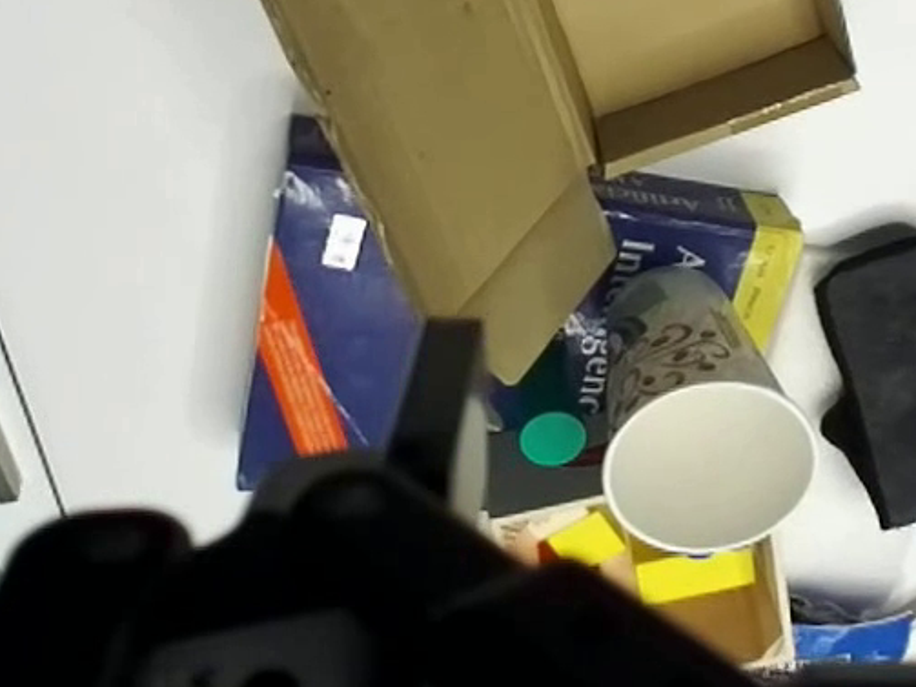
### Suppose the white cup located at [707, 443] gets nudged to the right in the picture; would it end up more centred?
no

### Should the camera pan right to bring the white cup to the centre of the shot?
yes

